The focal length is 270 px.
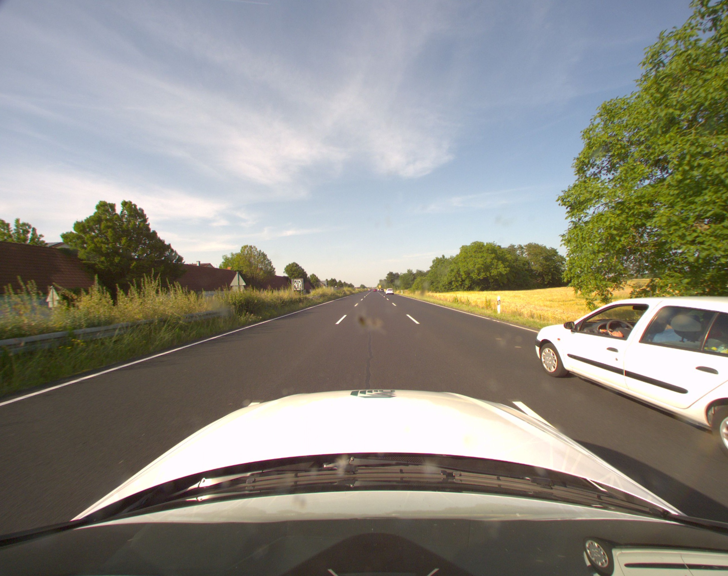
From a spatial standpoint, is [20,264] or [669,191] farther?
[20,264]

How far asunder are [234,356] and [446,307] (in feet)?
53.4

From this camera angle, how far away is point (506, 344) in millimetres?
7097

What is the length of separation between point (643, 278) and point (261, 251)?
198 ft

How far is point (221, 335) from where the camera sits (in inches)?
364

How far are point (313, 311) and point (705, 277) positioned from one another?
16958mm

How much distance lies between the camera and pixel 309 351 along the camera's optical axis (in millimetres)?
6630

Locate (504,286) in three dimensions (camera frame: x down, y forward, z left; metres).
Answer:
(-0.04, 61.62, -30.70)

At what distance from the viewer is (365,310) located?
19.0 meters

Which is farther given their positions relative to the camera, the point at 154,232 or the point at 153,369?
the point at 154,232

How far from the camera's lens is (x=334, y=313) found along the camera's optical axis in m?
16.7

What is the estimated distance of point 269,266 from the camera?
58.4 m

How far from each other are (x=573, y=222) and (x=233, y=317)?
13.6m

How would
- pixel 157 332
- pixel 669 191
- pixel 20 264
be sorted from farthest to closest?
pixel 20 264 → pixel 157 332 → pixel 669 191

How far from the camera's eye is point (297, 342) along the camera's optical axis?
7764 millimetres

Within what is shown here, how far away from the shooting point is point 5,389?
14.0ft

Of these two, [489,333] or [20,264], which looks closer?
[489,333]

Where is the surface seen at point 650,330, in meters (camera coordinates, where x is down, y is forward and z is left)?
(0.52, 3.29, -3.40)

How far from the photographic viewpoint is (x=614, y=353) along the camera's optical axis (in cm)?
339

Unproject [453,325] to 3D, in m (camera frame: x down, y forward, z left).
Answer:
(1.52, 10.67, -3.29)

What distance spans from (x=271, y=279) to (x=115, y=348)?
69.4 meters

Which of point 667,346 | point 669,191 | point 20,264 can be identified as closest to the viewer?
point 667,346

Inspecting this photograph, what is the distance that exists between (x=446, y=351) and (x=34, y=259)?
110ft
